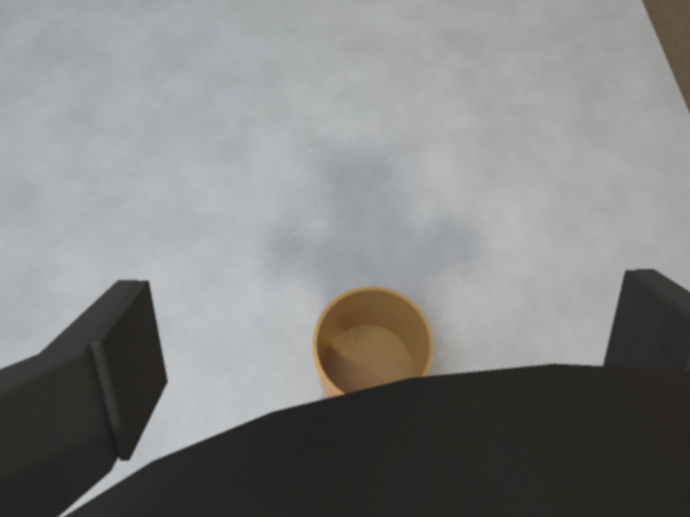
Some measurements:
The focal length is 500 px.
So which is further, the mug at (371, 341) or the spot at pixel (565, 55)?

The spot at pixel (565, 55)

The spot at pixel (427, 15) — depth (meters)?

About 0.638 meters

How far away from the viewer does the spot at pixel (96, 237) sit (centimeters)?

About 51.2 centimeters

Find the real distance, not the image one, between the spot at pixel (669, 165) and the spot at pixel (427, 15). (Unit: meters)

About 0.341 meters

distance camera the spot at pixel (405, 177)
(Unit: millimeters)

About 542 millimeters

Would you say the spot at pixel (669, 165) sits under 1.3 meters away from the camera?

Yes

